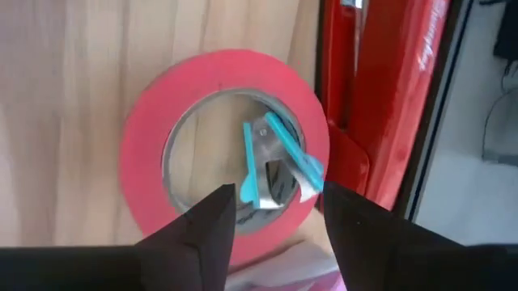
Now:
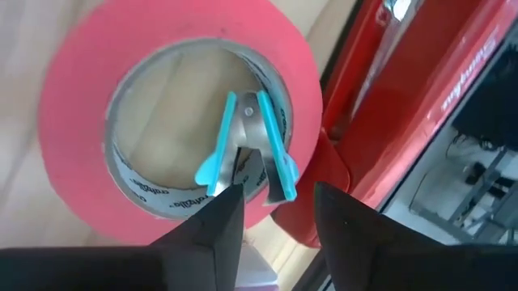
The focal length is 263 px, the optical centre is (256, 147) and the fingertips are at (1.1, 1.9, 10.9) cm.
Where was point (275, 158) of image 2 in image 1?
[296, 161]
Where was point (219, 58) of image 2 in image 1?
[227, 102]
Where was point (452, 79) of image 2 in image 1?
[419, 43]
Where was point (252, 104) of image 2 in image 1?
[264, 126]
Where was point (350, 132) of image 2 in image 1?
[354, 116]
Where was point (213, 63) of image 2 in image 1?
[224, 108]
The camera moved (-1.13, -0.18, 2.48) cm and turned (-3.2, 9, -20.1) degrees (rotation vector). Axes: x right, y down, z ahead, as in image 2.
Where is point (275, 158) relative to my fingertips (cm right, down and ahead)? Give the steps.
Same point in image 1: (296, 161)
Lens distortion: small
Corrected for the turn = (296, 161) rotated by (3.2, -9, 20.1) degrees = (251, 152)
Parallax in x = 251 − 275 = -24 px
Pixels from centre = 251 − 256 = -5 px
Depth = (focal length × move right − pixels from centre × move ahead) / parallax = (263 × (-1.13) − (-5) × 2.48) / (-24) = (-297.19 − (-12.4)) / (-24) = -284.79 / (-24) = 11.9 cm
Right of the camera = (x − centre x) × depth / focal length = (275 − 256) × 11.9 / 263 = 0.9 cm
Down from the camera = (y − centre y) × depth / focal length = (158 − 147) × 11.9 / 263 = 0.5 cm
From the fingertips = (right, down, depth) − fingertips = (0.9, 0.5, 11.9) − (1.1, 1.9, 10.9) = (-0.2, -1.4, 1.0) cm
Between the fingers? maybe
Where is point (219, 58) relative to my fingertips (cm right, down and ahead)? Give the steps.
Same point in image 1: (227, 102)
Lens distortion: small, but there's too little parallax to triangulate reliably
Estimated depth ≈ 12.2 cm
Right of the camera = (x − centre x) × depth / focal length = (219 − 256) × 12.2 / 263 = -1.7 cm
Down from the camera = (y − centre y) × depth / focal length = (58 − 147) × 12.2 / 263 = -4.1 cm
From the fingertips = (right, down, depth) − fingertips = (-1.7, -4.1, 12.2) − (1.1, 1.9, 10.9) = (-2.8, -6.0, 1.3) cm
Between the fingers? no
